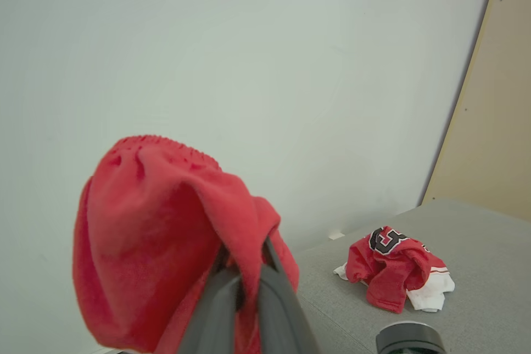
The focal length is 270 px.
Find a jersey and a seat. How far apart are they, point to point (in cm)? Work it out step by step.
Jersey: at (395, 266), depth ≈ 47.4 cm
Seat: at (491, 275), depth ≈ 58.2 cm
Difference in the image plane ≈ 29.5 cm
Depth difference = 58.2 − 47.4 = 10.8 cm
Total distance = √(difference in the image plane² + depth difference²) = √(29.5² + 10.8²) = 31.4 cm
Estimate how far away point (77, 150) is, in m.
0.511
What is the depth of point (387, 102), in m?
1.062
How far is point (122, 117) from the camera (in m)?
0.537
